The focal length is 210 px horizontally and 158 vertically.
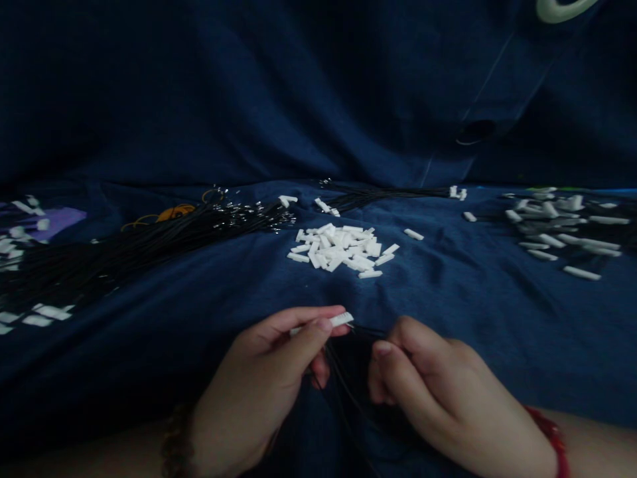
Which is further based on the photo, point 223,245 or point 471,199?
point 471,199

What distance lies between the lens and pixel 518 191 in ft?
1.480

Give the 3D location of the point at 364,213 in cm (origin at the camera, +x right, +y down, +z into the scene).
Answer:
(8.0, -5.9, 37.0)

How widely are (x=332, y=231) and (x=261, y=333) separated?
19.9 centimetres

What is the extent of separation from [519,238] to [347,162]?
0.324m

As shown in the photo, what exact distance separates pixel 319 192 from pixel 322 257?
0.652 ft

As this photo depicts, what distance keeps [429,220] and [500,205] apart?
172 mm

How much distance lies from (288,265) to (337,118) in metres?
0.304

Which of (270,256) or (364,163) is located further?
(364,163)

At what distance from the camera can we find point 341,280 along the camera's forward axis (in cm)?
26.0

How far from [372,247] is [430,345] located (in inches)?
7.33

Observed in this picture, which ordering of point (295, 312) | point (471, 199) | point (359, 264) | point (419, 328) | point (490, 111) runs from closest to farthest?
point (419, 328)
point (295, 312)
point (359, 264)
point (490, 111)
point (471, 199)

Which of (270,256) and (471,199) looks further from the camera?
(471,199)

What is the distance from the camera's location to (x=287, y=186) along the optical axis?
1.348 feet

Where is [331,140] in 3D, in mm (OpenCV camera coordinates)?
(20, -216, 352)

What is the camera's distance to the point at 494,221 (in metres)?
0.375

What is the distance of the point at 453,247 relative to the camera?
310 mm

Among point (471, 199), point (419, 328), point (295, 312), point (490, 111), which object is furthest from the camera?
point (471, 199)

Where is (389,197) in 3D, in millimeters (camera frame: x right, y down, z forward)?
(133, -105, 404)

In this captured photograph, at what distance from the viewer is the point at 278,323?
165 millimetres

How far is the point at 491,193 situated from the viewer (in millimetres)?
439

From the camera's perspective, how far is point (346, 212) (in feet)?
1.227

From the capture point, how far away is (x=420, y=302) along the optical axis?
0.240m
